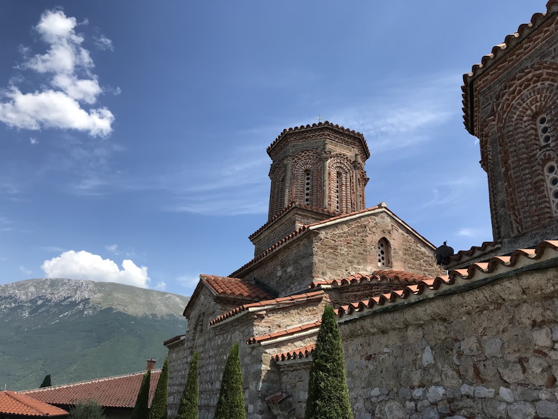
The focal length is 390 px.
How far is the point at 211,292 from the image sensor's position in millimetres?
9961

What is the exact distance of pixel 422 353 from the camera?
13.7ft

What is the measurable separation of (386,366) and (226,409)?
2931mm

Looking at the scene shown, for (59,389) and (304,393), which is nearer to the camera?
(304,393)

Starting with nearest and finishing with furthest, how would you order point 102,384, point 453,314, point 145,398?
point 453,314
point 145,398
point 102,384

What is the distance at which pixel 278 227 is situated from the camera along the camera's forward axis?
12.7 m

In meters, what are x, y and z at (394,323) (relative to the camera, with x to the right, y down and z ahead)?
(1.34, 1.32, 4.55)

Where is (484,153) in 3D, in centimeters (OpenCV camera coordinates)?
(366, -100, 698)

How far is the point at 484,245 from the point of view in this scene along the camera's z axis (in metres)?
6.20

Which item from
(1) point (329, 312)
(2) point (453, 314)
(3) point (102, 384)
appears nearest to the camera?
(2) point (453, 314)

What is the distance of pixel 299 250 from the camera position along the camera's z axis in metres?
9.67

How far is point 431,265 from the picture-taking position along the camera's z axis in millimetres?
10656

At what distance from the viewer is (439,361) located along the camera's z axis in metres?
3.98

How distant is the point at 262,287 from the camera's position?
1103 centimetres

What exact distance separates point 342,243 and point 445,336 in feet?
18.3

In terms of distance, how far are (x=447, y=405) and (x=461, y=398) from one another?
18cm

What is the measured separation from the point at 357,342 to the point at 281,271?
5.12m

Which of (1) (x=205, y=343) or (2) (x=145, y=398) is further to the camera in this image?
(2) (x=145, y=398)

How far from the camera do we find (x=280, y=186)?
14.2 meters

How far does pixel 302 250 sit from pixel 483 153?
14.6 feet

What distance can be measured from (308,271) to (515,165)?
15.5ft

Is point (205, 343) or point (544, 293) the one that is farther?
point (205, 343)

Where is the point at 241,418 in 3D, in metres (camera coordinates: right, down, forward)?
(-0.60, 3.30, 6.21)
